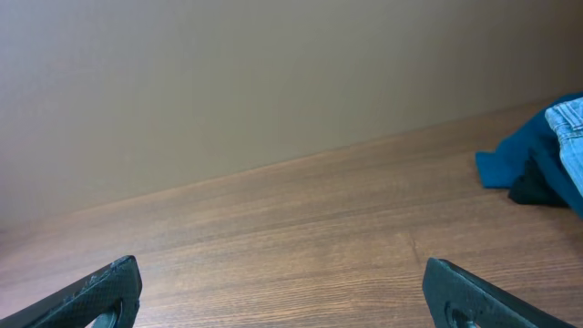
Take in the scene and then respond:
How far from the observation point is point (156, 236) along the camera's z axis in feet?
1.702

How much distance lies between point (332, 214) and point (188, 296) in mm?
218

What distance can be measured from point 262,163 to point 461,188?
381 mm

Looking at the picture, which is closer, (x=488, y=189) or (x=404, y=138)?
(x=488, y=189)

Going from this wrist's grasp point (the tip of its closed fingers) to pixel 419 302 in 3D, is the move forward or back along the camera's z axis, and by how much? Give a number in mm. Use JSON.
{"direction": "forward", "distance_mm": 176}

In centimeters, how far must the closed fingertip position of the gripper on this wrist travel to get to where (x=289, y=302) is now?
24.6

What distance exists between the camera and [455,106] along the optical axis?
1.847 ft

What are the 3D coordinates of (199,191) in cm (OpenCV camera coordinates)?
(-19.0, 6.2, 63.1)

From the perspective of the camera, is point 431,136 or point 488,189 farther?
point 431,136

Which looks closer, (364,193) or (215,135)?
(364,193)

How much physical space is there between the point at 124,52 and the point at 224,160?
0.915 feet

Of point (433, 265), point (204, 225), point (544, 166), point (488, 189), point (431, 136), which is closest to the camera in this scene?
point (433, 265)

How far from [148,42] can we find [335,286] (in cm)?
51.4

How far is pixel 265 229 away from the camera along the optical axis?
443mm

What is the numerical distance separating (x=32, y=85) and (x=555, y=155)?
2.847 ft

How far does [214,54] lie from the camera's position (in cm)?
53.7

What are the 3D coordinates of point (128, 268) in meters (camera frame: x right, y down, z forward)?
(-0.047, 0.031, 0.087)

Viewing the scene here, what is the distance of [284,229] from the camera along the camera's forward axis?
42.9 centimetres

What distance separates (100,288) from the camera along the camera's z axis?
0.242 feet

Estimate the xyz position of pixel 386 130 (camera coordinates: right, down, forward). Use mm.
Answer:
(196, -64, 592)

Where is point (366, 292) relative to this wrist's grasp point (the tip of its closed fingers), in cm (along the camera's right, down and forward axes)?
(7.9, 9.6, 20.2)

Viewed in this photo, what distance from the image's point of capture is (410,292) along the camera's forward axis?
0.282 meters

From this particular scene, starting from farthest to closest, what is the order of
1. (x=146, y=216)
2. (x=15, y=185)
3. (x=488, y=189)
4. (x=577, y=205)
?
1. (x=15, y=185)
2. (x=146, y=216)
3. (x=488, y=189)
4. (x=577, y=205)

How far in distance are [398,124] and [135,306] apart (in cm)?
57.3

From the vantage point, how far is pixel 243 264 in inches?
15.23

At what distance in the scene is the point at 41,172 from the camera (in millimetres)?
691

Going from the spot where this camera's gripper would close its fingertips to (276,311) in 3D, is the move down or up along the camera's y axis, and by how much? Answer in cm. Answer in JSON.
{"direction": "down", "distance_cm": 12.1}
